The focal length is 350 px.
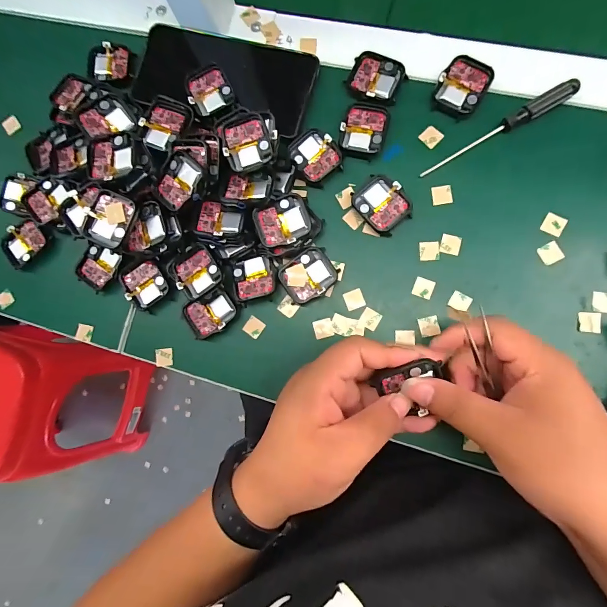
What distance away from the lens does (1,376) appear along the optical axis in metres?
1.015

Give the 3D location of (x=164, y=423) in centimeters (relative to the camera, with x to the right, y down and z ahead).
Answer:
(-41.7, 35.8, 104.8)

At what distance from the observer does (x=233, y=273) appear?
0.298 meters

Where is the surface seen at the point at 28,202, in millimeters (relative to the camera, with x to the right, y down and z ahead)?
(-248, -91, 316)

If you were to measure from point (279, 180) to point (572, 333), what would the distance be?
0.849 feet

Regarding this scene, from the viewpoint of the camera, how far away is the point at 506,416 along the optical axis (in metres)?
0.201

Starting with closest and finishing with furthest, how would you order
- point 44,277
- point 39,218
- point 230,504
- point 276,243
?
point 230,504 < point 276,243 < point 39,218 < point 44,277

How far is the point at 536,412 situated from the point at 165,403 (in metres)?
1.035

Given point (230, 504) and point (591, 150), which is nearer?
point (230, 504)

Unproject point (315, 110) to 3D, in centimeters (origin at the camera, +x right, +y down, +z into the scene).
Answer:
(1.1, -16.6, 30.2)

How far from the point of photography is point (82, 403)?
3.639 ft

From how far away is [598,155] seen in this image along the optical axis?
0.277 m

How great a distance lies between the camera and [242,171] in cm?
28.5

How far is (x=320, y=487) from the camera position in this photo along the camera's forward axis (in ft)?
0.679

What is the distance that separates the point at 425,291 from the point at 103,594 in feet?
1.107

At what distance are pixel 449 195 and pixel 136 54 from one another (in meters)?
0.318

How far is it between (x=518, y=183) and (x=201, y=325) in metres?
0.288

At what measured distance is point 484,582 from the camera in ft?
0.675

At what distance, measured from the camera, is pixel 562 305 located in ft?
0.887

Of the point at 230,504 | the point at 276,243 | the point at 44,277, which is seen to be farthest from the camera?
the point at 44,277

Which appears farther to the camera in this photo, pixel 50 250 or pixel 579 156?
pixel 50 250

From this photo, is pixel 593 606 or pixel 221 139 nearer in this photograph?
pixel 593 606

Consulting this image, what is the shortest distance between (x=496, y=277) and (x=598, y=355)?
0.094 m
